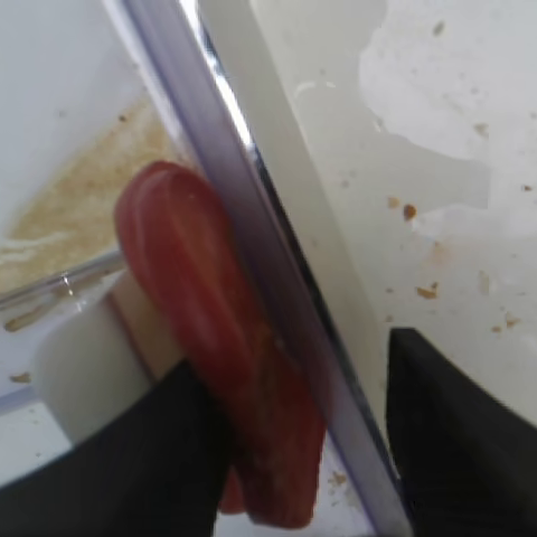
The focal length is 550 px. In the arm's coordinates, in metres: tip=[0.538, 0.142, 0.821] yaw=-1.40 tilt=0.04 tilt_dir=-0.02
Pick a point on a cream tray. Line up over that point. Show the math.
Cream tray: at (531, 134)
Spot straight below the gripper: (309, 297)
Offset right in the image ≈ 0.057 m
Offset up in the image ≈ 0.046 m
Image right, in the arm's axes = (cos(yaw), sin(yaw)) = (cos(-1.40), sin(-1.40)) = (0.170, -0.985)
Image up, in the arm's axes = (-sin(yaw), cos(yaw)) = (0.985, 0.170)
Move = offset right * image right + offset up * image up = 0.057 * (0.170, -0.985) + 0.046 * (0.985, 0.170) = (0.055, -0.048) m
Target = tip + move = (0.538, 0.142) + (0.055, -0.048) = (0.593, 0.094) m
Length of the move = sqrt(0.055^2 + (-0.048)^2) = 0.073 m
Already lined up (within 0.02 m)? 0.073 >= 0.02, so no
